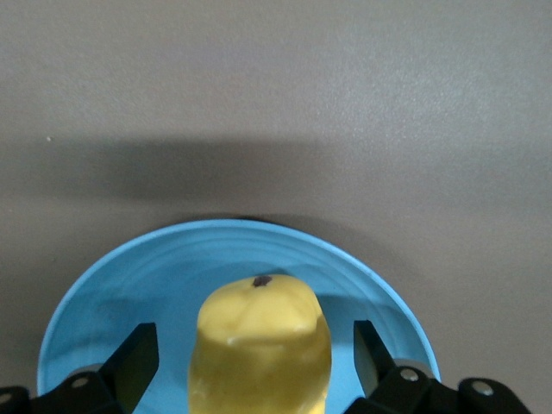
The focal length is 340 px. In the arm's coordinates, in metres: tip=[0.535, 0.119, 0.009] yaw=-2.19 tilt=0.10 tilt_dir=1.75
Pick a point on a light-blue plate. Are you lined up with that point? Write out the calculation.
Light-blue plate: pixel (158, 278)
Going straight down, the gripper lands at: (256, 329)
Error right in the picture ≈ -0.047 m
Error up in the picture ≈ 0.025 m
Picture right, in the arm's axes = (cos(yaw), sin(yaw)) = (cos(-2.19), sin(-2.19)) = (-0.580, -0.814)
Picture up, in the arm's axes = (-sin(yaw), cos(yaw)) = (0.814, -0.580)
Move = error right · picture right + error up · picture up = -0.047 · (-0.580, -0.814) + 0.025 · (0.814, -0.580) = (0.048, 0.024) m
Target = tip + move = (0.535, 0.119) + (0.048, 0.024) = (0.583, 0.143) m
Distance to move = √(0.048² + 0.024²) = 0.054 m
Lined up (within 0.02 m)? 0.054 ≥ 0.02, so no
